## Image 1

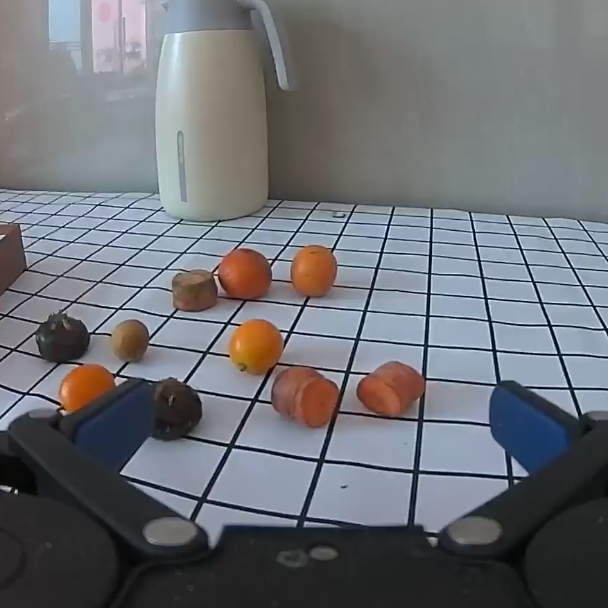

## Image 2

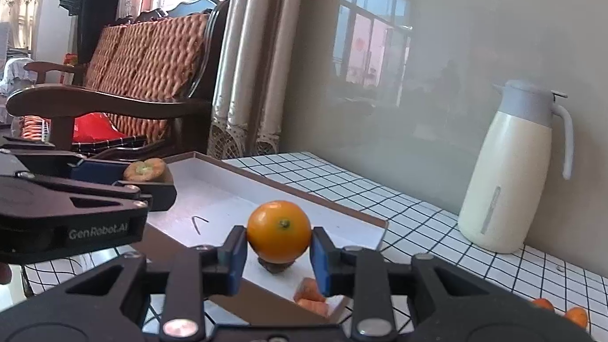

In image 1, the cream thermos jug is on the left.
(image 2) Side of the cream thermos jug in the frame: right.
